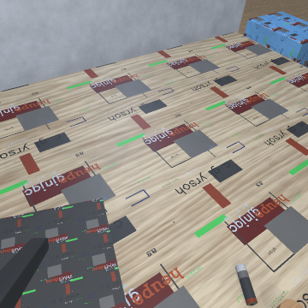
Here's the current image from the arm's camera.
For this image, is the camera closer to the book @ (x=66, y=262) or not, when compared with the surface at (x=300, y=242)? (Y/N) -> Y
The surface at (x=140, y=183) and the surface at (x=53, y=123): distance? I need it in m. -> Best guess: 0.238 metres.
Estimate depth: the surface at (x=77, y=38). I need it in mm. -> Roughly 717 millimetres from the viewpoint.
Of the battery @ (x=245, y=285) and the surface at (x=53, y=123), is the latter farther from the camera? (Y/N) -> Y
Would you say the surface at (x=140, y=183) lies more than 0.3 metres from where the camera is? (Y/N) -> Y
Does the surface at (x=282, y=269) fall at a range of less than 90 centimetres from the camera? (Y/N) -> Y
